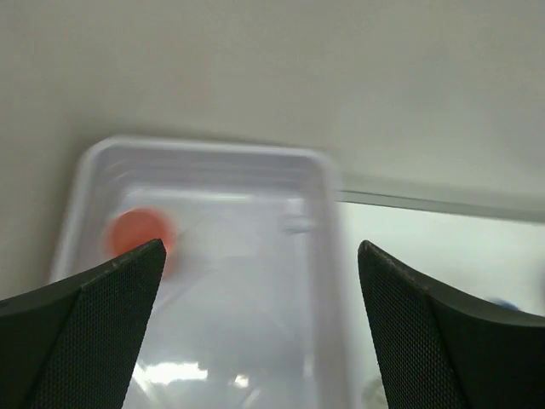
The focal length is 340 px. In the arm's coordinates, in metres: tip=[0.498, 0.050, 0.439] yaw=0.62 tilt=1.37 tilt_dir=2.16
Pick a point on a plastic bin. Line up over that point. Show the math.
Plastic bin: pixel (205, 147)
Where the gripper would land: (228, 343)
Error right in the image ≈ -0.061 m
Error up in the image ≈ 0.277 m
Image right, in the arm's axes = (cos(yaw), sin(yaw)) = (cos(0.62), sin(0.62)) = (0.814, 0.581)
Image up, in the arm's axes = (-sin(yaw), cos(yaw)) = (-0.581, 0.814)
Move = error right × image right + error up × image up = -0.061 × (0.814, 0.581) + 0.277 × (-0.581, 0.814) = (-0.211, 0.190) m
Target = tip + move = (0.498, 0.050) + (-0.211, 0.190) = (0.287, 0.240) m
Distance to move = √((-0.211)² + 0.190²) = 0.284 m
Lined up before the move (within 0.02 m)? 0.284 ≥ 0.02, so no
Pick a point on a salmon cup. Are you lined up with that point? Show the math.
Salmon cup: pixel (140, 234)
Where the gripper would land: (228, 343)
Error right in the image ≈ -0.136 m
Error up in the image ≈ 0.126 m
Image right, in the arm's axes = (cos(yaw), sin(yaw)) = (cos(0.62), sin(0.62)) = (0.814, 0.581)
Image up, in the arm's axes = (-sin(yaw), cos(yaw)) = (-0.581, 0.814)
Move = error right × image right + error up × image up = -0.136 × (0.814, 0.581) + 0.126 × (-0.581, 0.814) = (-0.184, 0.024) m
Target = tip + move = (0.498, 0.050) + (-0.184, 0.024) = (0.314, 0.074) m
Distance to move = √((-0.184)² + 0.024²) = 0.186 m
Lined up (within 0.02 m)? 0.186 ≥ 0.02, so no
